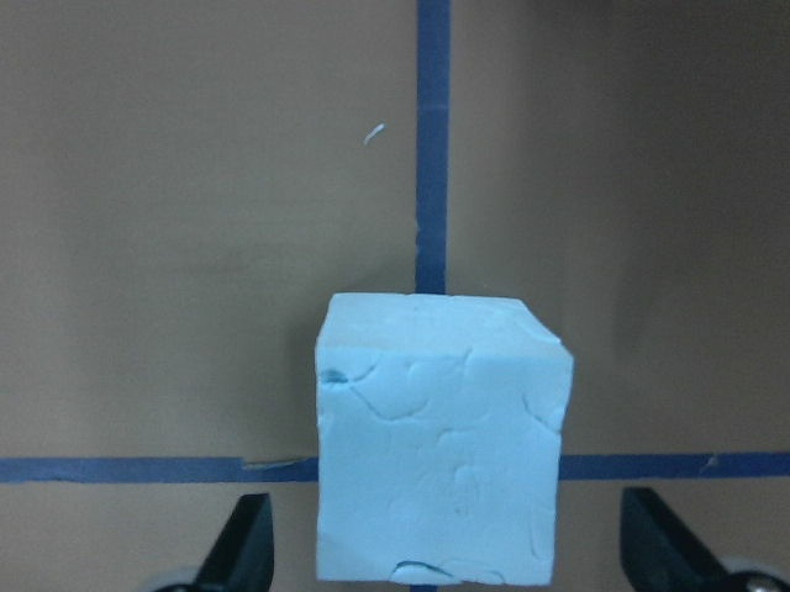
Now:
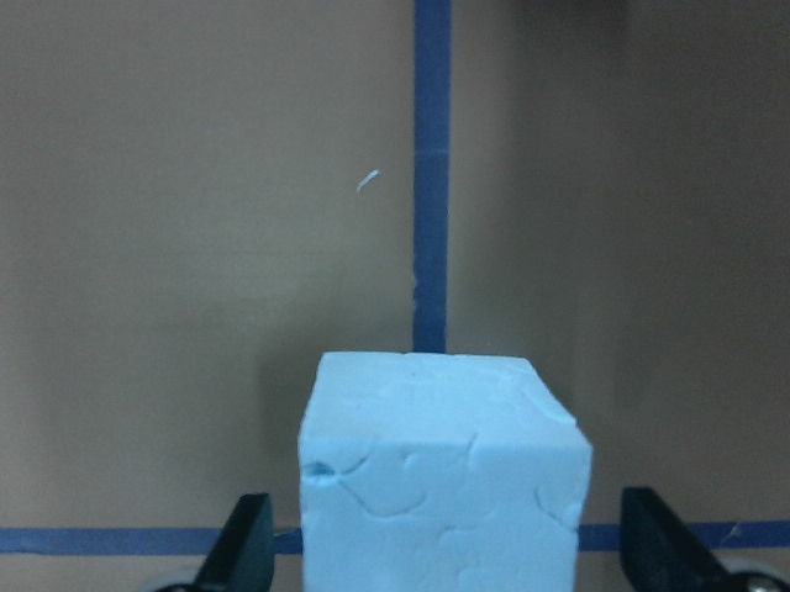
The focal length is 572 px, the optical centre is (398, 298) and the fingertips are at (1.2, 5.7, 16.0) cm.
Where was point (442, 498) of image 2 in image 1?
[442, 403]
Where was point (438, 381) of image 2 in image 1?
[438, 313]
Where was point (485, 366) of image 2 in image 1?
[481, 304]
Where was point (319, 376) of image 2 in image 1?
[330, 309]
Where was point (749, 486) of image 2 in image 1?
[726, 420]
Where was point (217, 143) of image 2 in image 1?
[237, 98]
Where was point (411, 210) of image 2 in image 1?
[414, 161]
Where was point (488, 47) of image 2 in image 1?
[485, 10]
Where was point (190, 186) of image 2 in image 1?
[212, 138]
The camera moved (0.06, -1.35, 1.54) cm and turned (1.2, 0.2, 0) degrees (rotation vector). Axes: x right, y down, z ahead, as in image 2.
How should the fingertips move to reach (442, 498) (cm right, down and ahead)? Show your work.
Same point in image 1: (442, 403)
Lens distortion: small
Corrected for the turn = (442, 403) rotated by (-1.2, -0.2, 0) degrees = (440, 415)
Shift in y = 415 − 498 = -83 px
Pixels from centre = 415 − 298 = 117 px
Depth = (focal length × move down − pixels from centre × move ahead) / shift = (572 × (-1.35) − 117 × 1.54) / (-83) = (-772.2 − 180.18) / (-83) = -952.38 / (-83) = 11.5 cm
Right of the camera = (x − centre x) × depth / focal length = (442 − 398) × 11.5 / 572 = 0.9 cm
Down from the camera = (y − centre y) × depth / focal length = (498 − 298) × 11.5 / 572 = 4.0 cm
Offset = (right, down, depth) − fingertips = (0.9, 4.0, 11.5) − (1.2, 5.7, 16.0) = (-0.3, -1.7, -4.5) cm
Between the fingers? no
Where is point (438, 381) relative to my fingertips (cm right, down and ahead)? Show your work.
Same point in image 1: (438, 313)
Lens distortion: small
Corrected for the turn = (438, 313) rotated by (-1.2, -0.2, 0) degrees = (436, 325)
Shift in y = 325 − 381 = -56 px
Pixels from centre = 325 − 298 = 27 px
Depth = (focal length × move down − pixels from centre × move ahead) / shift = (572 × (-1.35) − 27 × 1.54) / (-56) = (-772.2 − 41.58) / (-56) = -813.78 / (-56) = 14.5 cm
Right of the camera = (x − centre x) × depth / focal length = (438 − 398) × 14.5 / 572 = 1.0 cm
Down from the camera = (y − centre y) × depth / focal length = (381 − 298) × 14.5 / 572 = 2.1 cm
Offset = (right, down, depth) − fingertips = (1.0, 2.1, 14.5) − (1.2, 5.7, 16.0) = (-0.2, -3.6, -1.5) cm
Between the fingers? no
